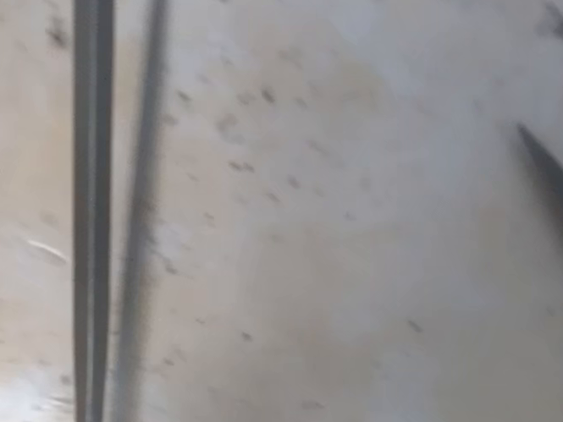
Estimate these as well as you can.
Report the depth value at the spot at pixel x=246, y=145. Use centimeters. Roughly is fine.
13 cm
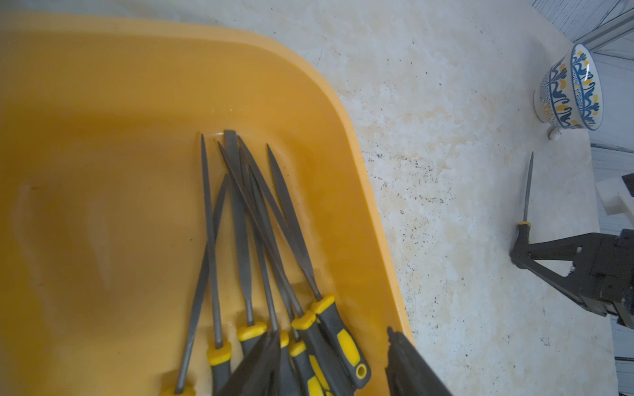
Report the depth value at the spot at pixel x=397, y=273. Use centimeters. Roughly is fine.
20 cm
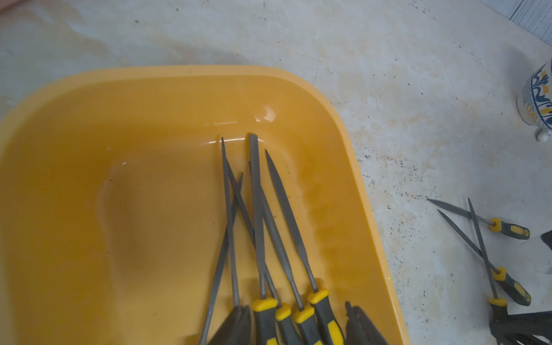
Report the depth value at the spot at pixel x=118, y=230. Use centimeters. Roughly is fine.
14 cm
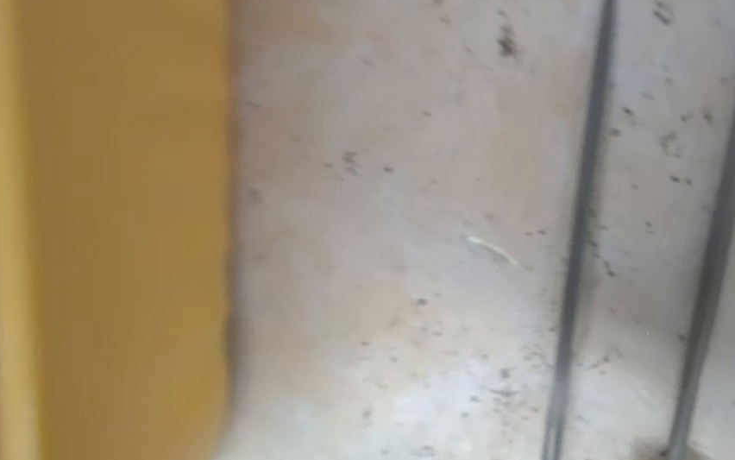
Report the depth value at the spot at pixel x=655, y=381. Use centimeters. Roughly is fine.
13 cm
